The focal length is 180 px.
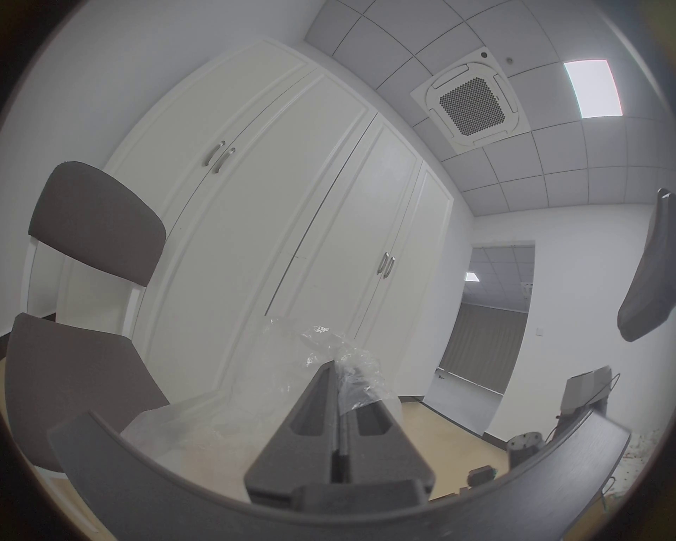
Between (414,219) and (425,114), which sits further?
(425,114)

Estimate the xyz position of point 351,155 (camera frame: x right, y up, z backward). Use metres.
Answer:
(0.060, 0.509, -0.721)

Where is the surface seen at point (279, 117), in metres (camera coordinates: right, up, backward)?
(-0.227, 0.601, -0.564)

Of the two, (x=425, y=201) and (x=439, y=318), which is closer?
(x=425, y=201)

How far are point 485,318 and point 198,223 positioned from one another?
760.0cm

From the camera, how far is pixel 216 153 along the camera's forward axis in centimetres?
47.5

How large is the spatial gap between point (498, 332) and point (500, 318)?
49.0 cm

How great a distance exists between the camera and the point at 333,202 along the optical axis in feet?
2.28

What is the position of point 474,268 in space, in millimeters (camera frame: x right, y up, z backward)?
(3370, 66, -3875)

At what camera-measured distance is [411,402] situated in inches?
75.81

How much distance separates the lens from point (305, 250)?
25.61 inches

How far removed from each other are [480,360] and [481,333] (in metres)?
0.94

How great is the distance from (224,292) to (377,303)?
2.064 ft

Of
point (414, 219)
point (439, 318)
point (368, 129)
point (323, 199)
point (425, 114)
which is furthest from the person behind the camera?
point (439, 318)

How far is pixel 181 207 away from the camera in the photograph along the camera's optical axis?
17.54 inches

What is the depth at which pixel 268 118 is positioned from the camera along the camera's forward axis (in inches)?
21.39

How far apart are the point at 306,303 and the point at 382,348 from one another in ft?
1.55

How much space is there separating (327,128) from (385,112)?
1.50 meters

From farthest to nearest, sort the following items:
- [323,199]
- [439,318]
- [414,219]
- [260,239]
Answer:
[439,318] → [414,219] → [323,199] → [260,239]

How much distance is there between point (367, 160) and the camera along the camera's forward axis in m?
0.76

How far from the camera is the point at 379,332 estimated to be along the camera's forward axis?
33.18 inches

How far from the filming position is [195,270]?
1.578 ft

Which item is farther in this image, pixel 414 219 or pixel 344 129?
pixel 414 219
